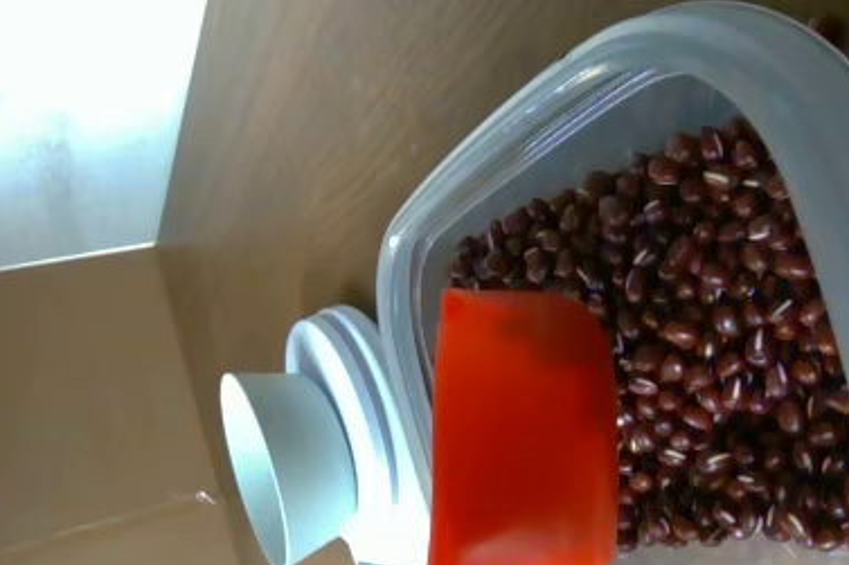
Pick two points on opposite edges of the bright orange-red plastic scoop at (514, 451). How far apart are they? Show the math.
Actual span: about 3.1 cm
Opposite edges: (432, 449), (615, 455)
Span in pixels = sqrt((615 - 432)^2 + (455 - 449)^2) = 183 px
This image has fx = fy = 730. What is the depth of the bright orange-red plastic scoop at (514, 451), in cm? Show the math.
Depth = focal length * actual span / span in pixels = 730 * 3.1 / 183 = 12.4 cm
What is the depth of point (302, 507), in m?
0.387
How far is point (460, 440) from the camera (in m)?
0.117
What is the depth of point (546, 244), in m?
0.188
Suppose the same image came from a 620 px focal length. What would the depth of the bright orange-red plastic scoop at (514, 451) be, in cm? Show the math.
Depth = focal length * actual span / span in pixels = 620 * 3.1 / 183 = 10.5 cm
